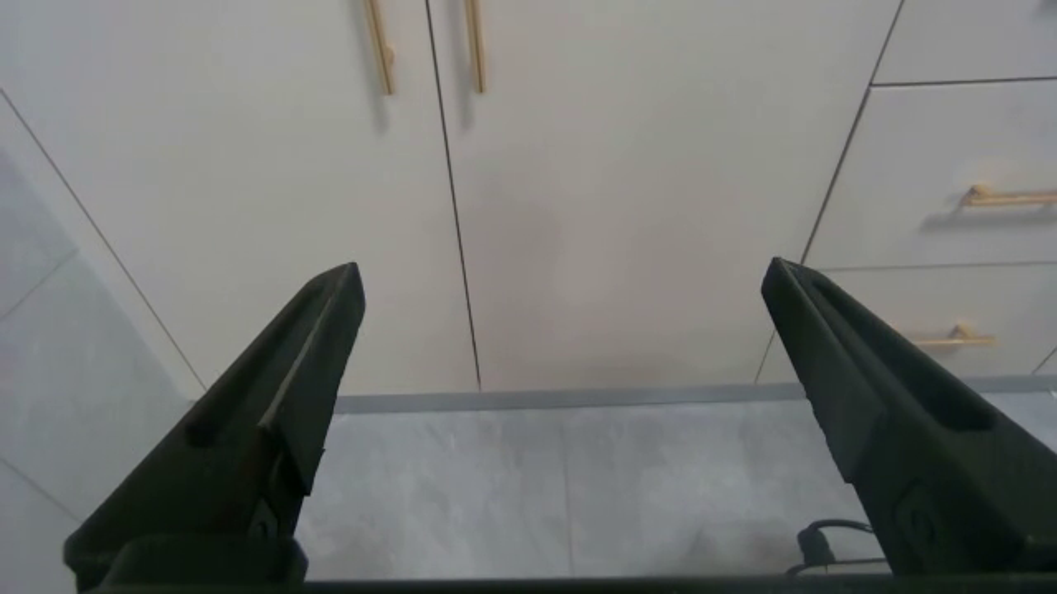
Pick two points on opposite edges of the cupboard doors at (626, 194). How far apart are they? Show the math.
Actual span ≈ 38.3 cm
Opposite edges: (459, 194), (823, 194)
Apparent span = 823 - 459 = 364 px
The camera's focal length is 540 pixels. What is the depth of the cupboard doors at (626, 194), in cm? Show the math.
Distance from the camera = focal length * actual span / apparent span = 540 * 38.3 / 364 = 56.8 cm
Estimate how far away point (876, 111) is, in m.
0.51
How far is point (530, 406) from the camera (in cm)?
85.1
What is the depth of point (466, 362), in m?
0.72
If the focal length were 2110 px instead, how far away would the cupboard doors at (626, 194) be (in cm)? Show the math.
Distance from the camera = focal length * actual span / apparent span = 2110 * 38.3 / 364 = 222.0 cm
